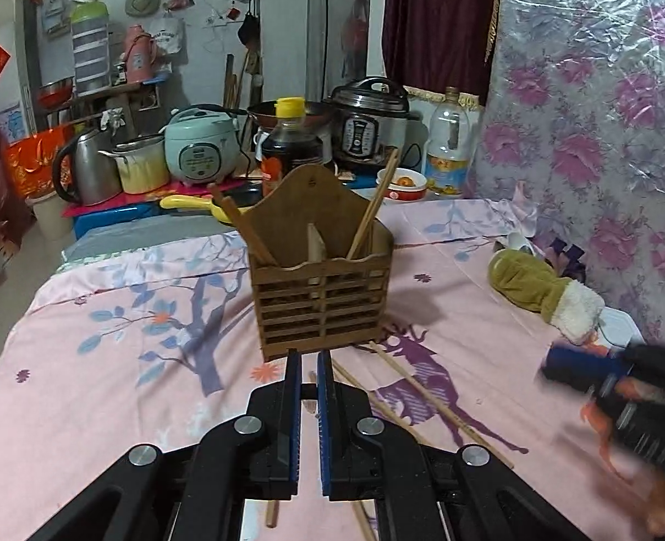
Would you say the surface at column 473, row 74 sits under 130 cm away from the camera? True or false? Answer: true
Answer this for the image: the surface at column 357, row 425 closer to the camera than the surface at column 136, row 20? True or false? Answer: true
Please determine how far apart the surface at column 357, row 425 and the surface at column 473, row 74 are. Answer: about 83 cm
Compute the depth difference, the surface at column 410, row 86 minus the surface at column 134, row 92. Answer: about -57 cm
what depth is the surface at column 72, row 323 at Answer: about 39 cm
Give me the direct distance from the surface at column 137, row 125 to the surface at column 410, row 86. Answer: about 165 cm
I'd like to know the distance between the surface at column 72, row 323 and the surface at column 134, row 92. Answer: about 183 cm
